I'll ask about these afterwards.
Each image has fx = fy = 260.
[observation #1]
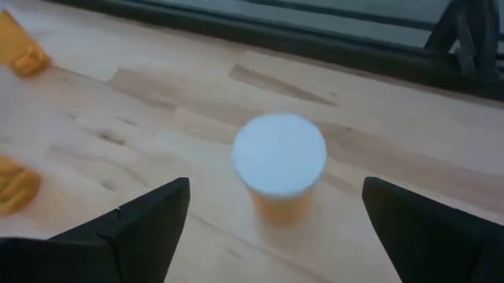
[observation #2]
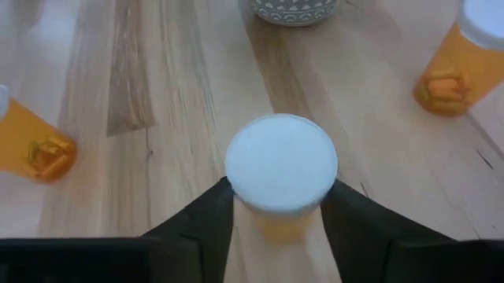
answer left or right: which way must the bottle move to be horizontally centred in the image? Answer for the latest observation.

left

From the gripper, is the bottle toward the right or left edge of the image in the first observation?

left

